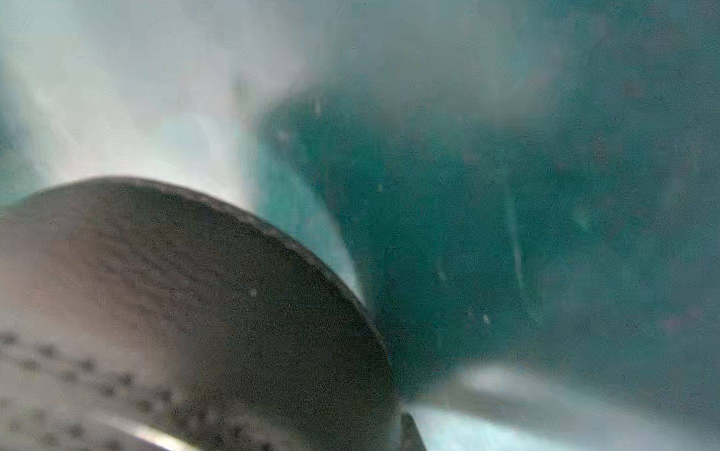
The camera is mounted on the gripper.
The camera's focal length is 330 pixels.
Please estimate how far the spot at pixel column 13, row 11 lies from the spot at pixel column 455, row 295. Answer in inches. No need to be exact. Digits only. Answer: 6
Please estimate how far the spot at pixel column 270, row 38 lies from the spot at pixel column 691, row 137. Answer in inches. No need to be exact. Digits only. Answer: 3
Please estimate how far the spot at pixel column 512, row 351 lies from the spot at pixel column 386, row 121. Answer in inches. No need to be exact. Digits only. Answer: 2
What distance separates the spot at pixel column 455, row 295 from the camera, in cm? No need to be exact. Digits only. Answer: 7
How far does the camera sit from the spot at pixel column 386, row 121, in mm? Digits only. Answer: 63
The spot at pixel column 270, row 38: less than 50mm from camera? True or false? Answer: false
